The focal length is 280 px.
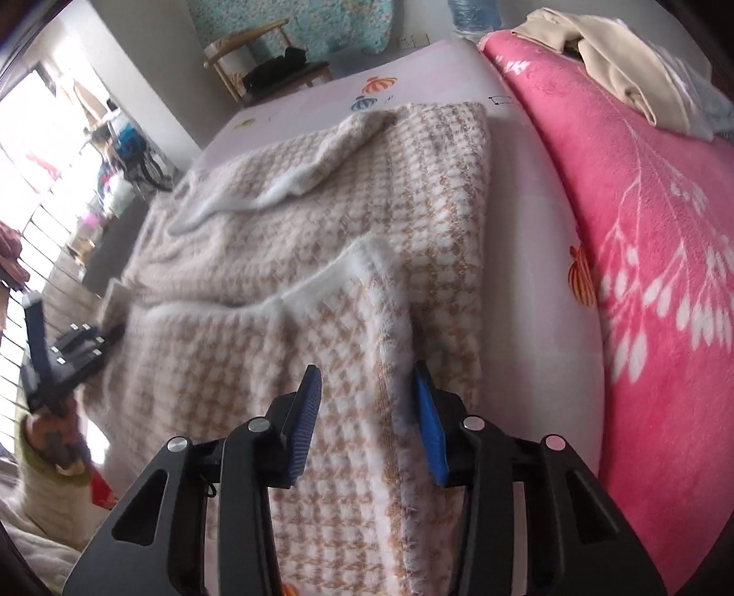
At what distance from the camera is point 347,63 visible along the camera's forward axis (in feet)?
3.830

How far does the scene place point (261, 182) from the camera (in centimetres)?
22.3

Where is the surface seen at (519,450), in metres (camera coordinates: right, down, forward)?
(0.048, 0.045, 0.068)

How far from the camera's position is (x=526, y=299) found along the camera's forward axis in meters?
0.130

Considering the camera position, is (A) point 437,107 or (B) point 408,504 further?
(A) point 437,107

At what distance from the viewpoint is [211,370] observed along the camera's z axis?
0.162m

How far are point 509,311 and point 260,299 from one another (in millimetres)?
143

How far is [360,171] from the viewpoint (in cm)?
19.7

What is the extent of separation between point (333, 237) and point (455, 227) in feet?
0.237

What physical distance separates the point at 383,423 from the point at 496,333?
0.071 m

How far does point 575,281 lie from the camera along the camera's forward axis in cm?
12.5

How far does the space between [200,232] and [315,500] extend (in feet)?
0.770

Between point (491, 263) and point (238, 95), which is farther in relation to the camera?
point (238, 95)

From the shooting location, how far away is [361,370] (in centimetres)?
12.8

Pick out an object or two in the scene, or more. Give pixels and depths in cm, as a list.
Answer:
- sweater [320,274]: 15.3 cm

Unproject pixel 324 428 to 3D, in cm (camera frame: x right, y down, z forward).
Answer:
(-2.0, 6.2, 13.0)

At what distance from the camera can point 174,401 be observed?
154 mm

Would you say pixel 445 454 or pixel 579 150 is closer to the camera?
pixel 445 454
